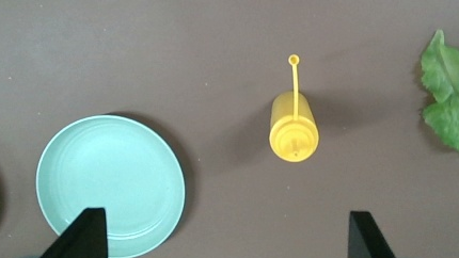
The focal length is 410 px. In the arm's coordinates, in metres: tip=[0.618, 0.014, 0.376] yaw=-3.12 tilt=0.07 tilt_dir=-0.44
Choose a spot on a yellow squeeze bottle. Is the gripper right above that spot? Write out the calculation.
Yellow squeeze bottle: pixel (295, 138)
Going straight down, the gripper lands at: (265, 90)
Offset right in the picture ≈ 0.033 m
Offset up in the picture ≈ -0.025 m
Picture right, in the arm's axes = (cos(yaw), sin(yaw)) = (cos(-3.12), sin(-3.12)) = (-1.000, -0.022)
Picture up, in the arm's axes = (-sin(yaw), cos(yaw)) = (0.022, -1.000)
Move = offset right × picture right + offset up × picture up = 0.033 × (-1.000, -0.022) + (-0.025) × (0.022, -1.000) = (-0.034, 0.024) m
New position = tip + move = (0.618, 0.014) + (-0.034, 0.024) = (0.584, 0.038) m
Distance to move = √((-0.034)² + 0.024²) = 0.042 m
Lined up (within 0.02 m)? 0.042 ≥ 0.02, so no
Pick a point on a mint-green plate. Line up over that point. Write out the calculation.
Mint-green plate: pixel (110, 163)
Going straight down, the gripper lands at: (265, 90)
Offset right in the picture ≈ -0.210 m
Offset up in the picture ≈ -0.099 m
Picture right, in the arm's axes = (cos(yaw), sin(yaw)) = (cos(-3.12), sin(-3.12)) = (-1.000, -0.022)
Picture up, in the arm's axes = (-sin(yaw), cos(yaw)) = (0.022, -1.000)
Move = offset right × picture right + offset up × picture up = -0.210 × (-1.000, -0.022) + (-0.099) × (0.022, -1.000) = (0.208, 0.104) m
New position = tip + move = (0.618, 0.014) + (0.208, 0.104) = (0.826, 0.118) m
Distance to move = √(0.208² + 0.104²) = 0.233 m
Lined up before moving (within 0.02 m)? 0.233 ≥ 0.02, so no
